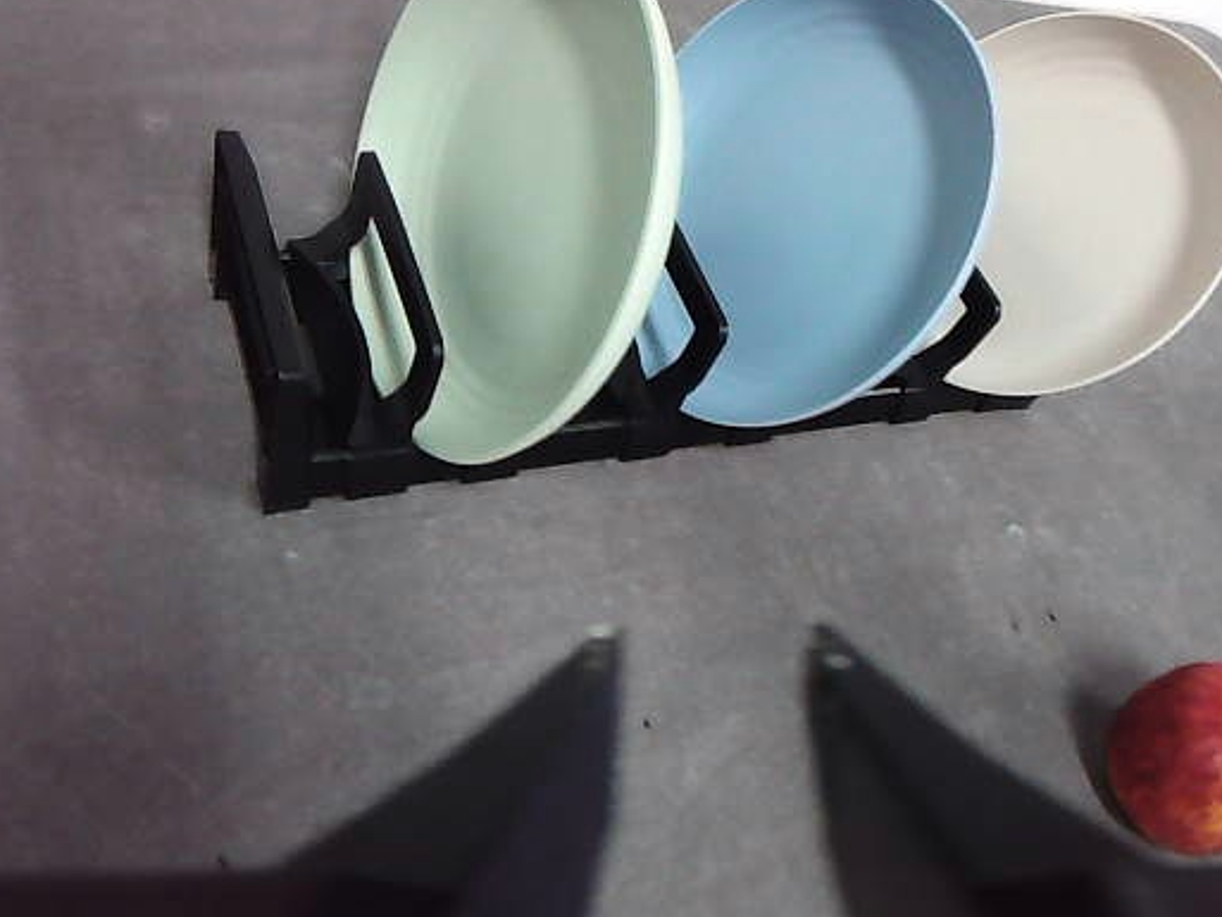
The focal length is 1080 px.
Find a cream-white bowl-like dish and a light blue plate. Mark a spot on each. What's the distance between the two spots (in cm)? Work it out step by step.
Cream-white bowl-like dish: pixel (1108, 163), depth ≈ 54.6 cm
Light blue plate: pixel (830, 194), depth ≈ 47.1 cm
Gap in the image plane ≈ 15.1 cm
Depth gap = 54.6 − 47.1 = 7.5 cm
Total distance = √(gap in the image plane² + depth gap²) = √(15.1² + 7.5²) = 16.9 cm
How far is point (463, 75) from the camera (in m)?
0.434
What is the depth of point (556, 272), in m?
0.391
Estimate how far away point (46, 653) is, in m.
0.344
